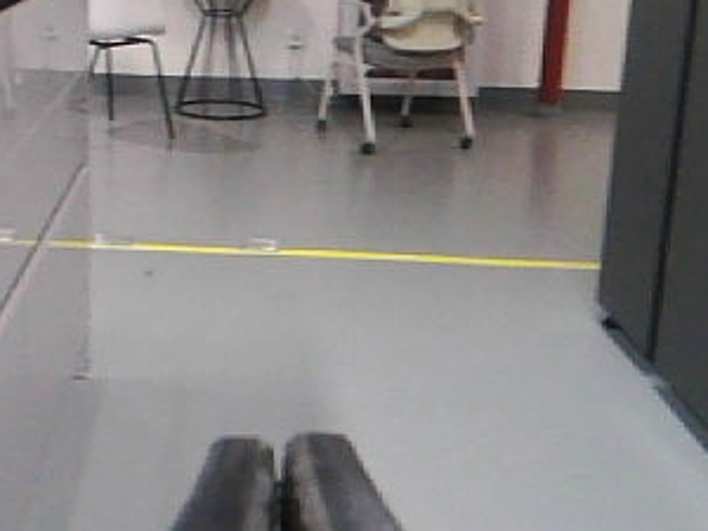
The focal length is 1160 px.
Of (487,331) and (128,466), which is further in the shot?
(487,331)

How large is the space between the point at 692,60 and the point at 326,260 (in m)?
1.35

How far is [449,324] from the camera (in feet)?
10.34

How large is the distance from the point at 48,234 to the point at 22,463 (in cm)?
39.9

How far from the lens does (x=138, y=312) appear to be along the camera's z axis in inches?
120.38

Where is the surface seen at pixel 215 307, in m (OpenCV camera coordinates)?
(-0.371, 0.116, 3.143)

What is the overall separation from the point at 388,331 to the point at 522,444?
26.28 inches

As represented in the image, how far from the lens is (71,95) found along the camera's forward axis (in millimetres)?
2167

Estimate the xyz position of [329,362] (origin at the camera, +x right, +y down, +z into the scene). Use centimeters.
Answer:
(-6.0, 23.2, 282.6)

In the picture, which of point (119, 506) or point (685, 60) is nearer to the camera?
point (119, 506)

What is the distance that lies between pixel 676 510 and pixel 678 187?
0.77 meters

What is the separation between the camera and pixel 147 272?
3.40m

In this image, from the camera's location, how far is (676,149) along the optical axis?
2.74 m

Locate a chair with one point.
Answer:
(423, 29)

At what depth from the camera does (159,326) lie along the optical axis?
2970mm

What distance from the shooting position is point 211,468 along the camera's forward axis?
0.347 feet

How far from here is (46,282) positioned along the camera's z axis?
6.371 feet

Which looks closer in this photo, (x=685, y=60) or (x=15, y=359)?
(x=15, y=359)
